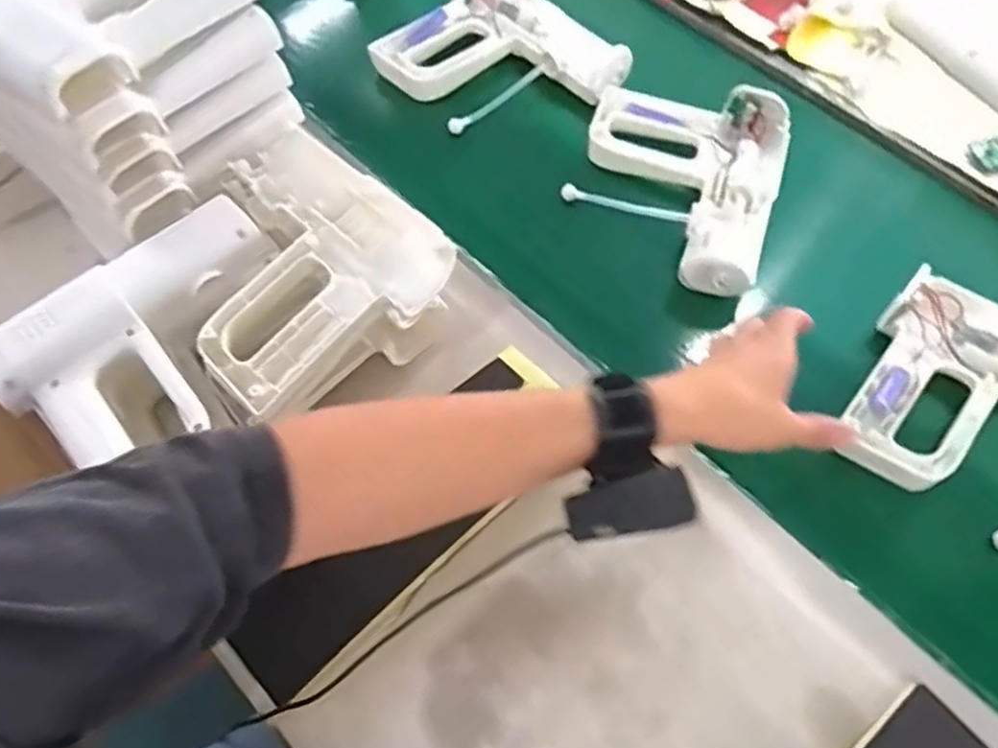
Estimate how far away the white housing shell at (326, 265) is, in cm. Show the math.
Endpoints: (300, 126), (300, 411)
Actual span ≈ 21.5 cm
Span in pixels = 411 - 126 = 285 px
Focal length ≈ 700 px
Distance from the camera = focal length × actual span / span in pixels = 700 × 21.5 / 285 = 52.8 cm
